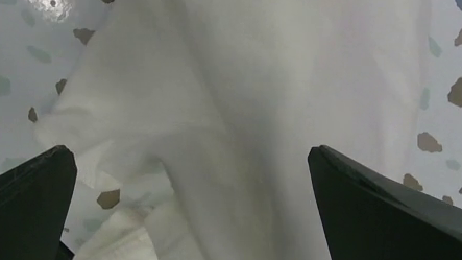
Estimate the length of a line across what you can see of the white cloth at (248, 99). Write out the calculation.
Physical size ≈ 21.4 cm
Opposite edges: (59, 99), (418, 99)
Size in the image = 418 - 59 = 359 px
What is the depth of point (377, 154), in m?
0.203
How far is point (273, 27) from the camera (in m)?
0.184
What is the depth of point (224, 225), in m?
0.192
